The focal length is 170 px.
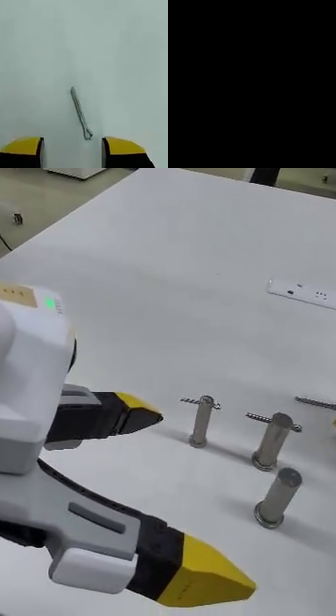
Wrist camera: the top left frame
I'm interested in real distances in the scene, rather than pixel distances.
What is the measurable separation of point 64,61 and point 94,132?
0.246ft

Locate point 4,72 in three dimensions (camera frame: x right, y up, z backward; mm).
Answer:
(-77, 10, -148)

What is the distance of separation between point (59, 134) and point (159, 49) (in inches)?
6.14

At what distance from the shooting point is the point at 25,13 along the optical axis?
6.87 inches

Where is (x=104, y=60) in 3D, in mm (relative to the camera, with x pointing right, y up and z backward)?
(21, 24, -174)

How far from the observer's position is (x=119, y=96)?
16.5 cm

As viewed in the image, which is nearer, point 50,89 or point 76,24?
point 50,89

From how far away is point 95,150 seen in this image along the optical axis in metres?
0.144

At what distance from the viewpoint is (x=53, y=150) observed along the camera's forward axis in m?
0.136

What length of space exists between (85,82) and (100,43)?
0.049m

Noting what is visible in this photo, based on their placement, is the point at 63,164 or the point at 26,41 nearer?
the point at 63,164

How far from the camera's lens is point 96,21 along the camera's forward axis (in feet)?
0.621

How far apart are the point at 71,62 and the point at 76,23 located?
0.051 meters

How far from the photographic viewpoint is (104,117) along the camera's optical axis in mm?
155

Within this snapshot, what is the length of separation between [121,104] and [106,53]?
0.183 feet

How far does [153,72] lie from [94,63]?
71 mm

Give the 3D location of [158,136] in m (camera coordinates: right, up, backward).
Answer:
(0.080, -0.057, -0.159)

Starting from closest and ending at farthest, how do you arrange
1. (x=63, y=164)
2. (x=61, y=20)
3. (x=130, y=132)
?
1. (x=63, y=164)
2. (x=130, y=132)
3. (x=61, y=20)

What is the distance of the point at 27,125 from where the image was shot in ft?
0.454

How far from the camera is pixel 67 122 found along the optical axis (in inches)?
5.77

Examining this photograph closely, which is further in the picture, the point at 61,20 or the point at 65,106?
the point at 61,20

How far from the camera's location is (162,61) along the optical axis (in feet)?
0.624

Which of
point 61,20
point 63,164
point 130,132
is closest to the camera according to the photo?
point 63,164
